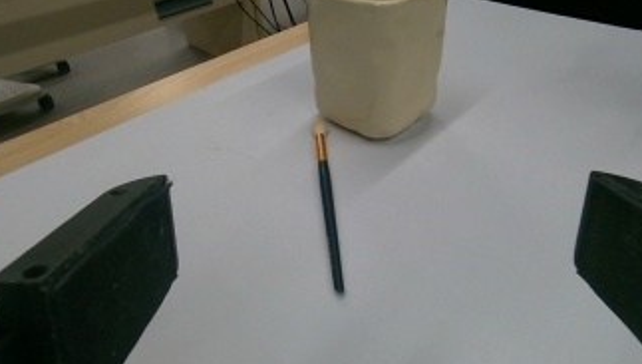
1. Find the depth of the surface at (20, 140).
approximately 40.5 cm
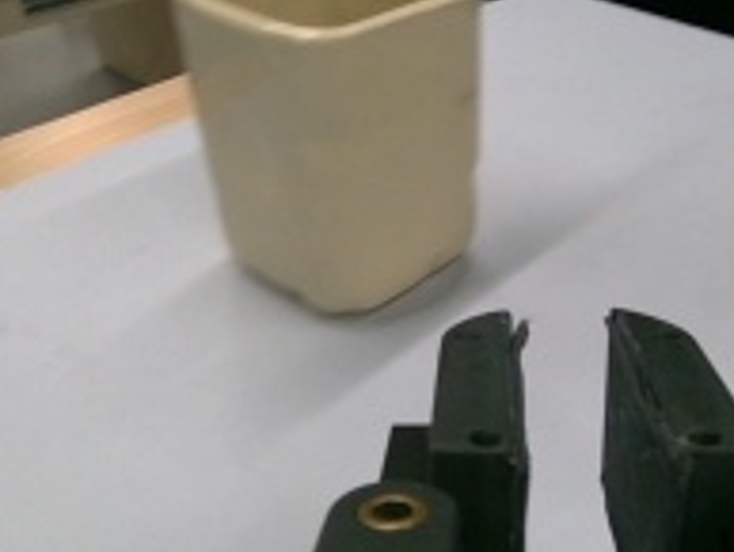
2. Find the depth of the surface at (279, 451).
approximately 26.0 cm
